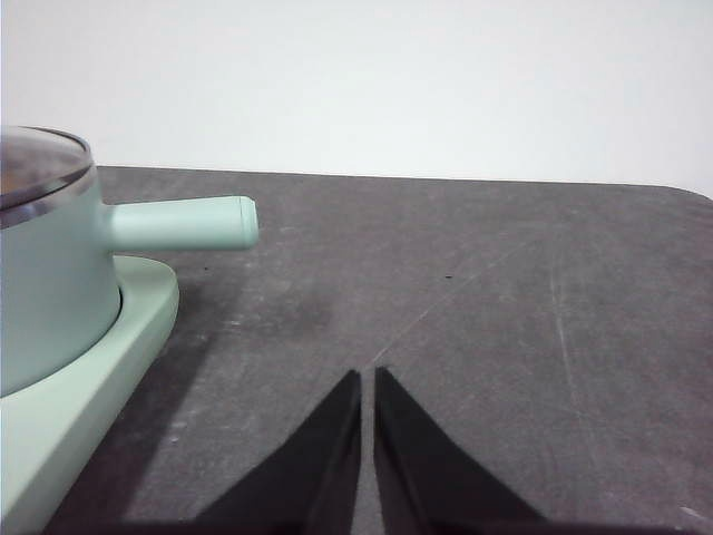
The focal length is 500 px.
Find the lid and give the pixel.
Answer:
[32, 162]

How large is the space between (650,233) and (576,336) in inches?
10.16

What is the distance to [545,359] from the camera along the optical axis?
36.5 centimetres

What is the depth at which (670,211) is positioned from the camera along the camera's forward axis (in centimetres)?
63.8

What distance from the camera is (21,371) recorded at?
0.240 meters

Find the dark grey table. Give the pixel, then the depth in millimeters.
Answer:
(501, 290), 452 millimeters

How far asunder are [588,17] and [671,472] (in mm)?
554

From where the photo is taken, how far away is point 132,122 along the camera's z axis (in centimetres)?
70.2

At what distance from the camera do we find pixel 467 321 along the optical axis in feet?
1.331

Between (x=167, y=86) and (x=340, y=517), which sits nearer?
(x=340, y=517)

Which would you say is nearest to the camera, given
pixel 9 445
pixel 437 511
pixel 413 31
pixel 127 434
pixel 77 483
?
pixel 437 511

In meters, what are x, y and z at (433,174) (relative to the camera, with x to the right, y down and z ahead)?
(0.099, -0.133, 0.728)

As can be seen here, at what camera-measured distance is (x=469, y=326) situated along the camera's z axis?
1.309 feet

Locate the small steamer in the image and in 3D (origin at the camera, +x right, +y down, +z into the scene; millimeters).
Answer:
(46, 279), at (-150, 6, 238)

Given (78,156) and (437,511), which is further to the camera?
(78,156)

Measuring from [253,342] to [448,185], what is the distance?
1.384 ft

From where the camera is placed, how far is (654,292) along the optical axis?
455 mm

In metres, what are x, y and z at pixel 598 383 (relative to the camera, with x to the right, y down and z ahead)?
(0.158, 0.080, 0.343)

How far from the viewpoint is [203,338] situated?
375 millimetres

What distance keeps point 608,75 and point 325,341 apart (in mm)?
538
